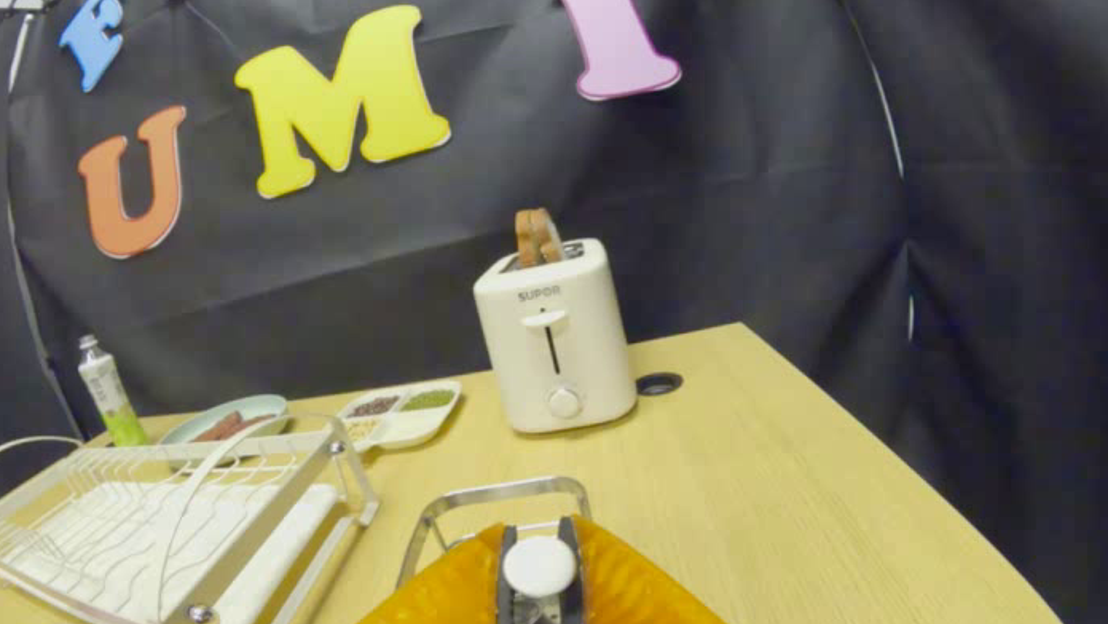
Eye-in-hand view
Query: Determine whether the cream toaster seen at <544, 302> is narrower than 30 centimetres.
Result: Yep
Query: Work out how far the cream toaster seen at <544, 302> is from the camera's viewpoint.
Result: 41.8 centimetres
